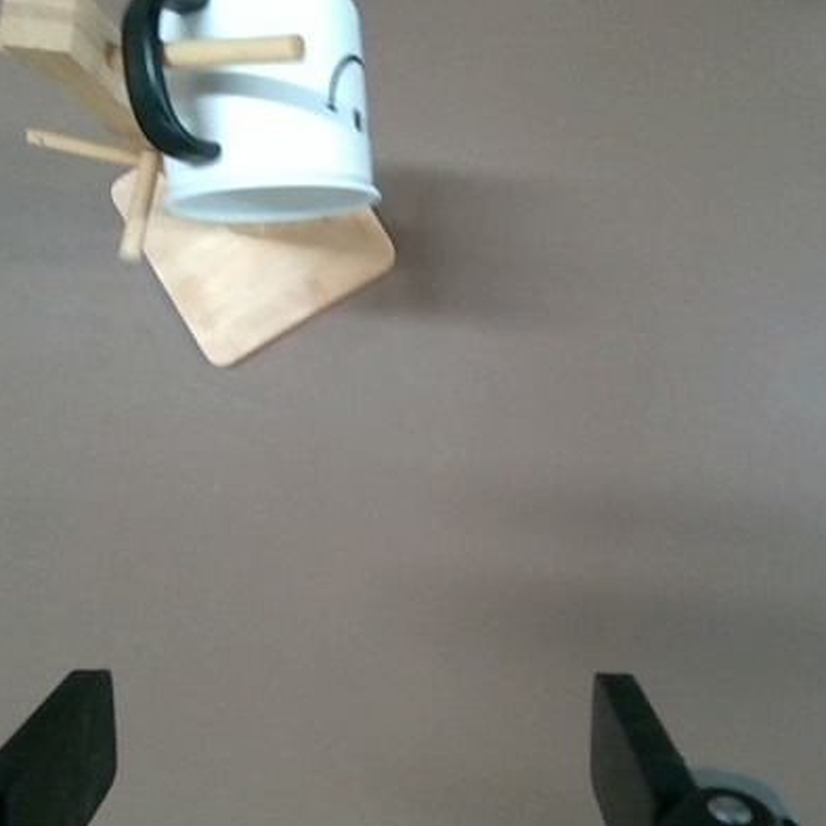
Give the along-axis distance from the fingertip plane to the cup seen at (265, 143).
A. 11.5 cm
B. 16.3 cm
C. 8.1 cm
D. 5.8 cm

B

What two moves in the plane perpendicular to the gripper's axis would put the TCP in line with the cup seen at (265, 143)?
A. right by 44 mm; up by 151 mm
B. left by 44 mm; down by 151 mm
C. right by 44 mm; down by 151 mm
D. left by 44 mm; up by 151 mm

D

